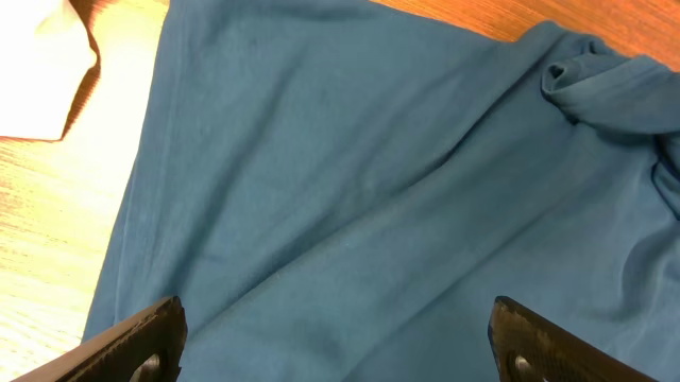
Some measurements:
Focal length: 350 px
How far is the fingertip position from the blue garment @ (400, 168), in m? Roughly is fine.
0.21
